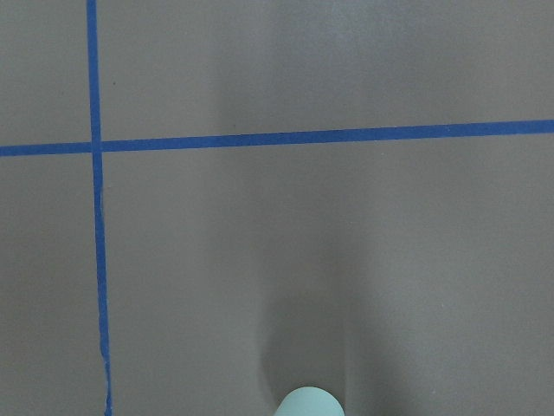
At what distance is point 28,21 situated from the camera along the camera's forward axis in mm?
380

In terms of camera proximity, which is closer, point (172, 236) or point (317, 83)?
point (317, 83)

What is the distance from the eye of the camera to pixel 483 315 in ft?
1.059

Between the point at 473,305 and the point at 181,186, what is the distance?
26.8 centimetres

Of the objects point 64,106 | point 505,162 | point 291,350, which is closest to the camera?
point 505,162

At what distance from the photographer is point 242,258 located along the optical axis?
357mm

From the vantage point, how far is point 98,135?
0.374m

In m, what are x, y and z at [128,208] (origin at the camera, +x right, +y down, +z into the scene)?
(-0.139, 0.002, 0.373)

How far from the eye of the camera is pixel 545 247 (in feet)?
1.022

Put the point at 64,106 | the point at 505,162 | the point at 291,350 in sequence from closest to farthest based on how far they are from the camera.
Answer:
the point at 505,162
the point at 291,350
the point at 64,106

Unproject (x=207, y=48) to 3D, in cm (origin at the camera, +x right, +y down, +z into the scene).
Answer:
(-6.1, -13.9, 35.0)

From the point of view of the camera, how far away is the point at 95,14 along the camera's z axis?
36.7 cm

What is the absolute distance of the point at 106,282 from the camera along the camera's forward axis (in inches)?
15.05

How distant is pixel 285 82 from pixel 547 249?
0.816 feet

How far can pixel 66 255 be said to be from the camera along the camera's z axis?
388mm

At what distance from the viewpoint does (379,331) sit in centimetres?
33.9

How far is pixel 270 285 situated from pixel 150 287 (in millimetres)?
115

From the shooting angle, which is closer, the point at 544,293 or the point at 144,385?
the point at 544,293

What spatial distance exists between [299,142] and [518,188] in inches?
6.95

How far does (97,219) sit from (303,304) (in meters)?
0.210

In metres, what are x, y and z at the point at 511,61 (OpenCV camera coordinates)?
(0.181, -0.112, 0.307)

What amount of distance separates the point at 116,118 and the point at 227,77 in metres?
0.112

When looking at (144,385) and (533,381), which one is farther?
(144,385)
